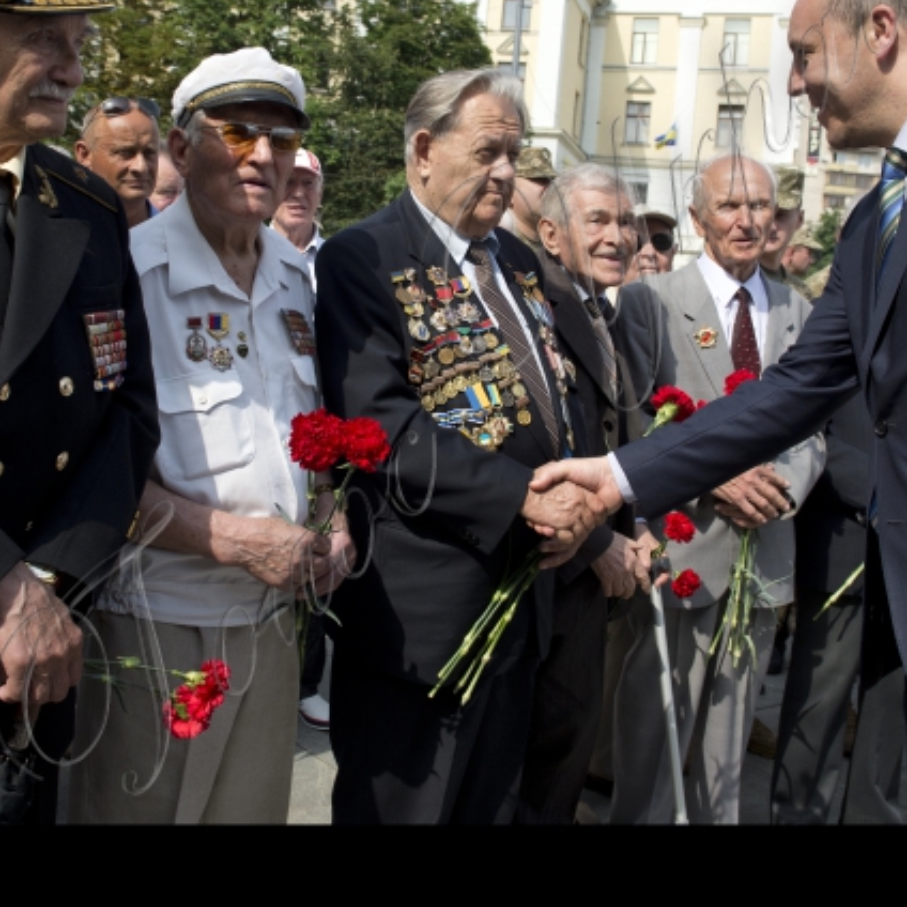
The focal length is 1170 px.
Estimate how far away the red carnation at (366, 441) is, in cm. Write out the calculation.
Edge pixels: (365, 416), (365, 472)
True span: about 12.6 cm
Span in pixels = 472 - 416 = 56 px
Depth = focal length * true span / span in pixels = 1170 * 12.6 / 56 = 263.2 cm
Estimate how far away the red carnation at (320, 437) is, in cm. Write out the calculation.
Edge pixels: (318, 408), (318, 472)
True span: about 14.6 cm
Span in pixels = 472 - 408 = 64 px
Depth = focal length * true span / span in pixels = 1170 * 14.6 / 64 = 266.9 cm
